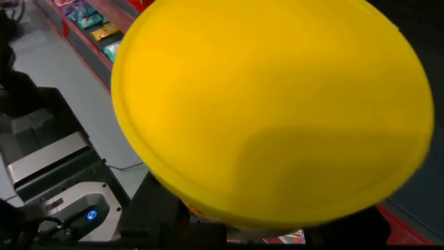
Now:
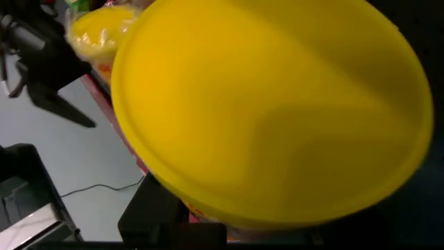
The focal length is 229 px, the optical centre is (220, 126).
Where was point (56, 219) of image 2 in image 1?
[85, 144]
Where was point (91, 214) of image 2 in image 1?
hidden
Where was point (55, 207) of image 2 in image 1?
[83, 135]
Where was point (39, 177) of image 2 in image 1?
[65, 111]
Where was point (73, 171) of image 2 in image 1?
hidden
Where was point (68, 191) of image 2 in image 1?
hidden
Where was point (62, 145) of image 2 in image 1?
hidden
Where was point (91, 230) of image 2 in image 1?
hidden
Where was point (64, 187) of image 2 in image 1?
hidden
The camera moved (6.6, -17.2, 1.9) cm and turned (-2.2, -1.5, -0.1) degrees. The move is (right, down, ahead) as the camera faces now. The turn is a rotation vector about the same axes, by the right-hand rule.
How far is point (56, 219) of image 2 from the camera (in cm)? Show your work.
Match in image 1: (85, 144)
Lens distortion: small
Corrected for the turn = (85, 144) rotated by (2.2, 1.5, 0.1) degrees = (93, 135)
Parallax in y = 135 - 219 = -84 px
Pixels from centre = 135 - 126 = 9 px
Depth = (focal length * move down - pixels from centre * move ahead) / parallax = (229 * (-17.2) - 9 * 1.9) / (-84) = (-3938.8 - 17.1) / (-84) = -3955.9 / (-84) = 47.1 cm
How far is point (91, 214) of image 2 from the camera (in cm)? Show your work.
Match in image 1: hidden, so can't triangulate
Estimated depth: about 122.2 cm
